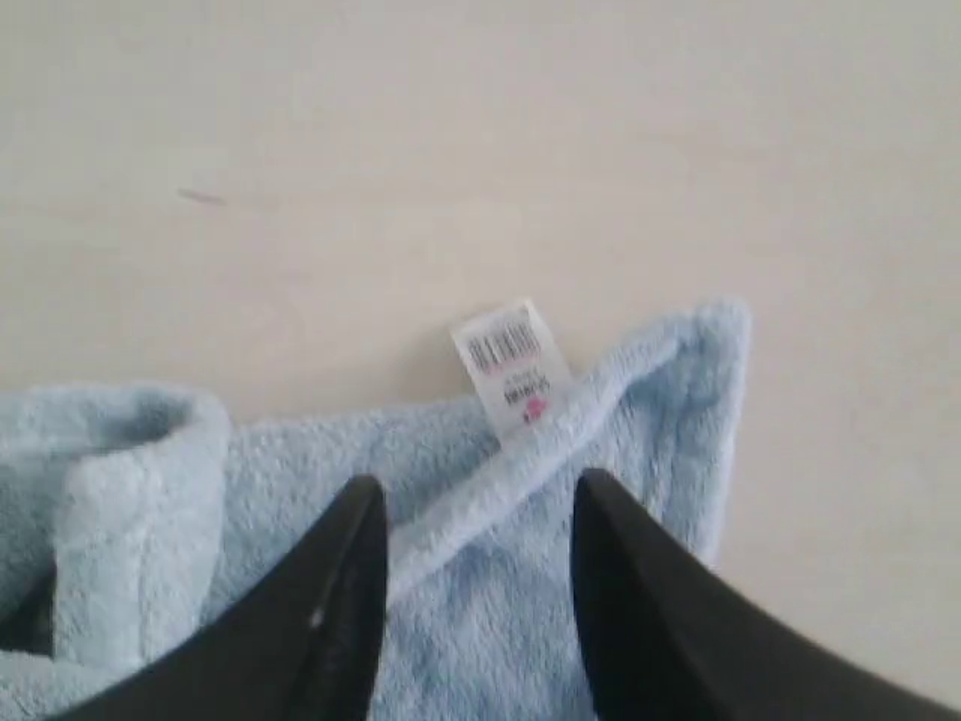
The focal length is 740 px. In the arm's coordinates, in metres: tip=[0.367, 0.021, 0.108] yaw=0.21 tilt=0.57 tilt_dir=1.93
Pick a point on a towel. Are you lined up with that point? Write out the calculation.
Towel: at (481, 603)
Where the gripper would land: (500, 507)
Gap right in the picture ≈ -0.006 m
Gap up in the picture ≈ -0.026 m
Picture right, in the arm's axes = (cos(yaw), sin(yaw)) = (cos(0.21), sin(0.21)) = (0.978, 0.208)
Picture up, in the arm's axes = (-sin(yaw), cos(yaw)) = (-0.208, 0.978)
Move = gap right · picture right + gap up · picture up = -0.006 · (0.978, 0.208) + (-0.026) · (-0.208, 0.978) = (0.000, -0.027) m
Goal = tip + move = (0.367, 0.021) + (0.000, -0.027) = (0.367, -0.006) m
Length of the move = √(0.000² + (-0.027)²) = 0.027 m
Lined up (within 0.02 m)? 0.027 ≥ 0.02, so no
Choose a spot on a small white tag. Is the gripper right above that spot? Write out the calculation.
Small white tag: at (511, 365)
Where the gripper would land: (500, 507)
Gap right in the picture ≈ 0.003 m
Gap up in the picture ≈ 0.043 m
Picture right, in the arm's axes = (cos(yaw), sin(yaw)) = (cos(0.21), sin(0.21)) = (0.978, 0.208)
Picture up, in the arm's axes = (-sin(yaw), cos(yaw)) = (-0.208, 0.978)
Move = gap right · picture right + gap up · picture up = 0.003 · (0.978, 0.208) + 0.043 · (-0.208, 0.978) = (-0.006, 0.043) m
Goal = tip + move = (0.367, 0.021) + (-0.006, 0.043) = (0.361, 0.064) m
Length of the move = √((-0.006)² + 0.043²) = 0.043 m
Lined up (within 0.02 m)? 0.043 ≥ 0.02, so no
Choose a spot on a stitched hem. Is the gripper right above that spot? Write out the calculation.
Stitched hem: at (601, 394)
Where the gripper would land: (500, 507)
Gap right in the picture ≈ 0.031 m
Gap up in the picture ≈ 0.034 m
Picture right, in the arm's axes = (cos(yaw), sin(yaw)) = (cos(0.21), sin(0.21)) = (0.978, 0.208)
Picture up, in the arm's axes = (-sin(yaw), cos(yaw)) = (-0.208, 0.978)
Move = gap right · picture right + gap up · picture up = 0.031 · (0.978, 0.208) + 0.034 · (-0.208, 0.978) = (0.023, 0.040) m
Goal = tip + move = (0.367, 0.021) + (0.023, 0.040) = (0.390, 0.061) m
Length of the move = √(0.023² + 0.040²) = 0.046 m
Lined up (within 0.02 m)? 0.046 ≥ 0.02, so no
